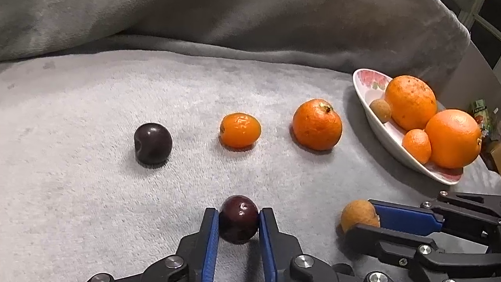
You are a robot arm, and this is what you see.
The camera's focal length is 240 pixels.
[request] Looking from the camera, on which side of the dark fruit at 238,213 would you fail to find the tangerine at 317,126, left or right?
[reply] Left
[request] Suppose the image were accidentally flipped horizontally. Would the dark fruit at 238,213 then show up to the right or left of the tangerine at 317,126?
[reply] Right
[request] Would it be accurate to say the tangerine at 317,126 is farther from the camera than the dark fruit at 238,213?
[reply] Yes
